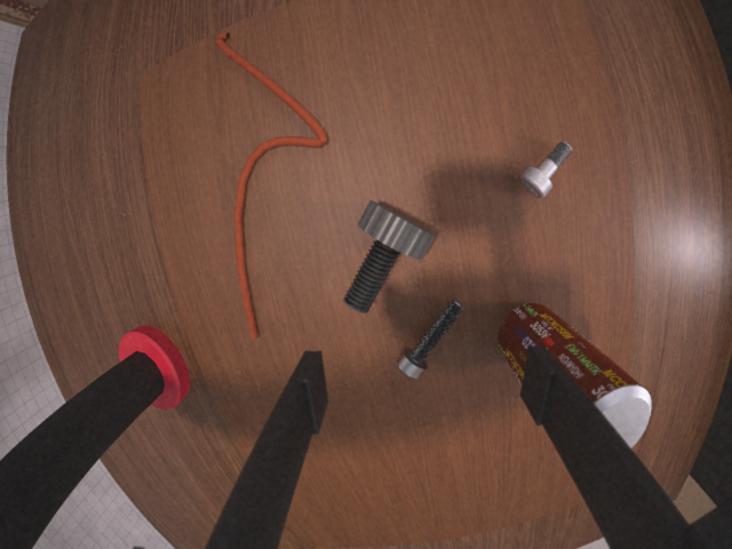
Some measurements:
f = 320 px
### The bolt at pixel x=540, y=176: left or right of the hand?
right

### For this frame, decide whether the end effector is aligned with the bolt at pixel x=415, y=359 to within 4 centimetres.
no

### Does the TCP fall short of the bolt at pixel x=540, y=176 after 15 centimetres along its heading?
no

